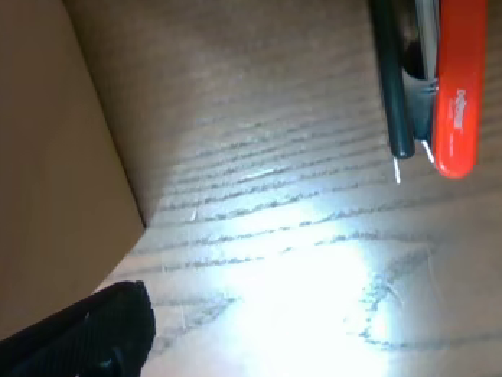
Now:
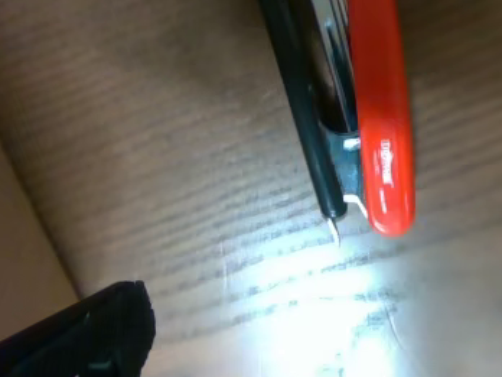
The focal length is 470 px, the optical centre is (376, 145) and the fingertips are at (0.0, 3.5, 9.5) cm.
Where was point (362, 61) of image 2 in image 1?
[453, 15]
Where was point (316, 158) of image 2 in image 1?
[395, 101]
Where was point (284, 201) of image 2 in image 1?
[347, 139]
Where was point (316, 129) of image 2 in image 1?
[398, 73]
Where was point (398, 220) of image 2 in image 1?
[462, 164]
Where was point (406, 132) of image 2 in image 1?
[478, 84]
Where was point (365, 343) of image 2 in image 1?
[401, 281]
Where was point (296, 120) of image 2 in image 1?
[381, 62]
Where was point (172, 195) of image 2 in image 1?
[242, 124]
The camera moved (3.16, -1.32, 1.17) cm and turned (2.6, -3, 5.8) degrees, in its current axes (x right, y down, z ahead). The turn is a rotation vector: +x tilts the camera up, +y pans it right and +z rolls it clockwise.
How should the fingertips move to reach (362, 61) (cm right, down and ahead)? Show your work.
Match in image 1: (453, 15)
Lens distortion: small
Corrected for the turn = (453, 15) rotated by (-2.6, 3, -5.8) degrees = (465, 28)
Shift in x = 465 - 362 = 103 px
Pixels from centre = 465 - 376 = 89 px
Depth = (focal length * move right - pixels from centre * move ahead) / shift = (470 * 3.16 - 89 * 1.17) / 103 = (1485.2 - 104.13) / 103 = 1381.07 / 103 = 13.4 cm
Right of the camera = (x - centre x) * depth / focal length = (362 - 376) * 13.4 / 470 = -0.4 cm
Down from the camera = (y - centre y) * depth / focal length = (61 - 145) * 13.4 / 470 = -2.4 cm
Offset = (right, down, depth) - fingertips = (-0.4, -2.4, 13.4) - (0.0, 3.5, 9.5) = (-0.4, -5.9, 3.9) cm
Between the fingers? no
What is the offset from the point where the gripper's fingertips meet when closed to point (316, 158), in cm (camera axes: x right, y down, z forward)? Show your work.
Match in image 1: (395, 101)
Lens distortion: small
Corrected for the turn = (395, 101) rotated by (-2.6, 3, -5.8) degrees = (416, 119)
Shift in x = 416 - 316 = 100 px
Pixels from centre = 416 - 376 = 40 px
Depth = (focal length * move right - pixels from centre * move ahead) / shift = (470 * 3.16 - 40 * 1.17) / 100 = (1485.2 - 46.8) / 100 = 1438.4 / 100 = 14.4 cm
Right of the camera = (x - centre x) * depth / focal length = (316 - 376) * 14.4 / 470 = -1.8 cm
Down from the camera = (y - centre y) * depth / focal length = (158 - 145) * 14.4 / 470 = 0.4 cm
Offset = (right, down, depth) - fingertips = (-1.8, 0.4, 14.4) - (0.0, 3.5, 9.5) = (-1.8, -3.1, 4.9) cm
Between the fingers? no
